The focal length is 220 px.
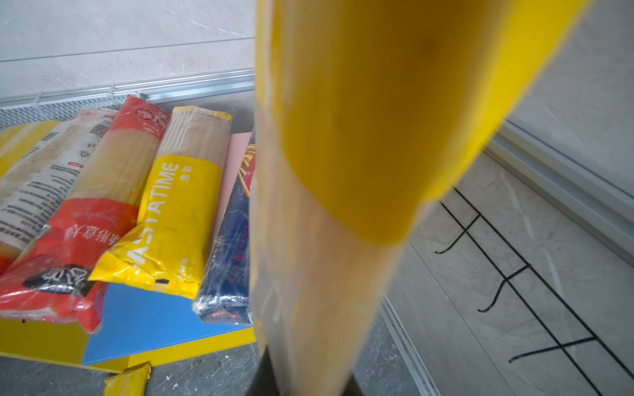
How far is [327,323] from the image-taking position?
0.06 m

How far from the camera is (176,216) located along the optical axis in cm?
21.1

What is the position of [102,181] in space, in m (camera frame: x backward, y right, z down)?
(-0.225, -0.204, -0.016)

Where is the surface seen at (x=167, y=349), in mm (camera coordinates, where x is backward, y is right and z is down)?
(-508, -311, 326)

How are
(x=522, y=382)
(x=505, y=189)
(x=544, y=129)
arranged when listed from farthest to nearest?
1. (x=522, y=382)
2. (x=505, y=189)
3. (x=544, y=129)

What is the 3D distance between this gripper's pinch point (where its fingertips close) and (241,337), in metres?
0.53

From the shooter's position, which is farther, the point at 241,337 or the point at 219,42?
the point at 241,337

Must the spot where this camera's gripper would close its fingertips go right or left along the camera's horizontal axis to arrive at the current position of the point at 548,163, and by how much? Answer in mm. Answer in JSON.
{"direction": "right", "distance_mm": 246}

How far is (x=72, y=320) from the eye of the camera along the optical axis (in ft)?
0.59

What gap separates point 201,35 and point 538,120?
0.51 meters

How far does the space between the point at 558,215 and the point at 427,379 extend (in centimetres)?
46.0

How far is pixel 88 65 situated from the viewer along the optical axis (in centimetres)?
37.2

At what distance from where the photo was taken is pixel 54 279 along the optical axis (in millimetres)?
165

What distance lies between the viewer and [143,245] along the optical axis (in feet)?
0.61

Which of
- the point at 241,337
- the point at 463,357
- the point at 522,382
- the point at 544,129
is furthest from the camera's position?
the point at 241,337

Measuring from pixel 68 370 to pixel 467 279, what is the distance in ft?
2.74

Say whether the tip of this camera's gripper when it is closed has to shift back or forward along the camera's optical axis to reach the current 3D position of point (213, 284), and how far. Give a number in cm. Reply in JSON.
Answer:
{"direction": "forward", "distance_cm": 7.5}

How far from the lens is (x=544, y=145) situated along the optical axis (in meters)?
0.23

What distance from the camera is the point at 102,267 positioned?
179 millimetres

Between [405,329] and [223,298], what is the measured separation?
0.59 meters

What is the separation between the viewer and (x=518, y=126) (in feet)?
0.85

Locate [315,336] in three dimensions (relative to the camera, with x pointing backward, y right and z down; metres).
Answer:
(-0.078, 0.004, 0.046)

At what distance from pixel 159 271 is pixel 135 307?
36.2 centimetres

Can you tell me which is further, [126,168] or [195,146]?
[195,146]

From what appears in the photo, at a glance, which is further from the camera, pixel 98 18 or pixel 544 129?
pixel 98 18

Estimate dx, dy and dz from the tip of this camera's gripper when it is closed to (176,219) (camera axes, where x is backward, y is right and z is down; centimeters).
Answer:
(-11.4, -11.9, -3.1)

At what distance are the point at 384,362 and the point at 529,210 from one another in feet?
1.42
